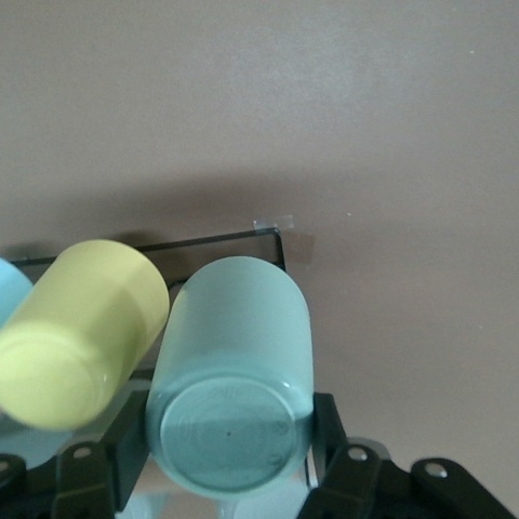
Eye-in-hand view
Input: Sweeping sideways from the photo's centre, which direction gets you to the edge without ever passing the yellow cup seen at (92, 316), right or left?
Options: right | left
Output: right
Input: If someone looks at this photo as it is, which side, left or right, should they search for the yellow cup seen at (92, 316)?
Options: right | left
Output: left
